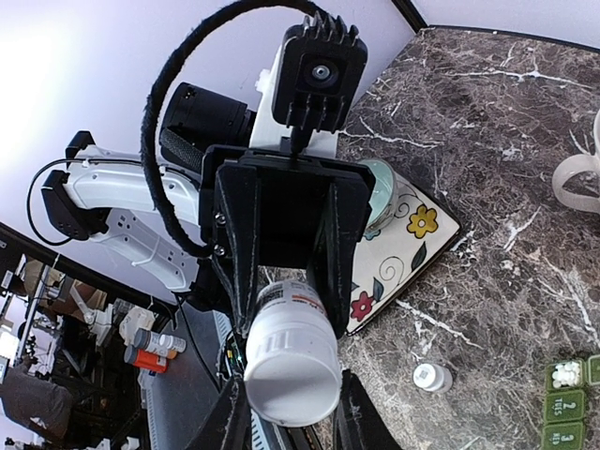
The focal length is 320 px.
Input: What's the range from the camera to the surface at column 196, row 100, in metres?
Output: roughly 0.229 m
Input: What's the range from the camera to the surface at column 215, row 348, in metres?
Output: roughly 0.630 m
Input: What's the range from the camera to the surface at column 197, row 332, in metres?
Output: roughly 0.708 m
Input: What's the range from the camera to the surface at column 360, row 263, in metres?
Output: roughly 0.460 m
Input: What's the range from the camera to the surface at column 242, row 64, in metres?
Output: roughly 0.612 m
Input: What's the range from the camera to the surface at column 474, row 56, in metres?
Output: roughly 0.473 m
